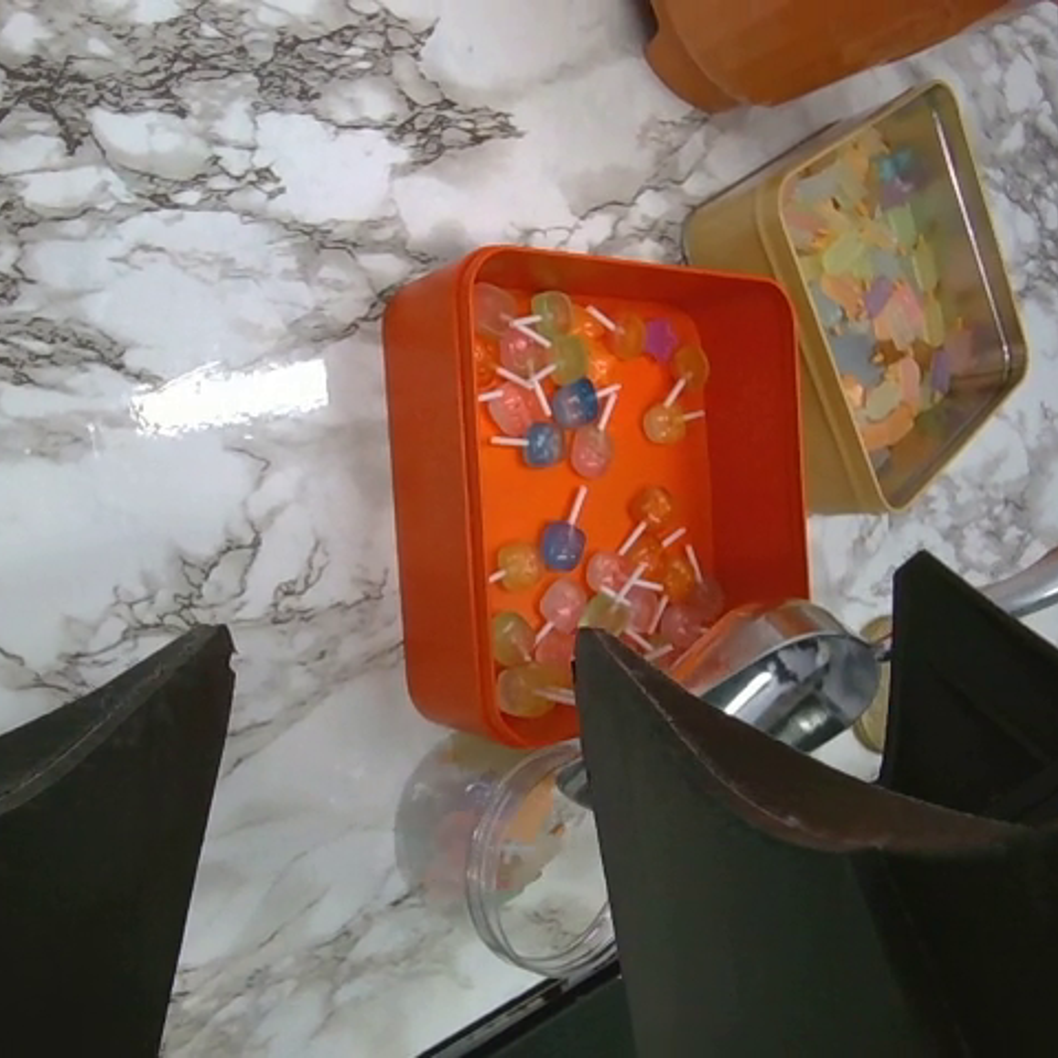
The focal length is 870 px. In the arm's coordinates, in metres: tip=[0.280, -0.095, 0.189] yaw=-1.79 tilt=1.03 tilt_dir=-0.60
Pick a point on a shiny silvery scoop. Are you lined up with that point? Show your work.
Shiny silvery scoop: pixel (779, 666)
Where the gripper would land if it went straight down: (153, 617)
Gap right in the image ≈ 0.163 m
Gap up in the image ≈ -0.016 m
Image right, in the arm's axes = (cos(yaw), sin(yaw)) = (cos(-1.79), sin(-1.79)) = (-0.217, -0.976)
Image up, in the arm's axes = (-sin(yaw), cos(yaw)) = (0.976, -0.217)
Move = gap right · image right + gap up · image up = 0.163 · (-0.217, -0.976) + (-0.016) · (0.976, -0.217) = (-0.051, -0.156) m
New position = tip + move = (0.280, -0.095) + (-0.051, -0.156) = (0.229, -0.251) m
Distance to move = √((-0.051)² + (-0.156)²) = 0.164 m
Lined up (within 0.02 m)? 0.164 ≥ 0.02, so no
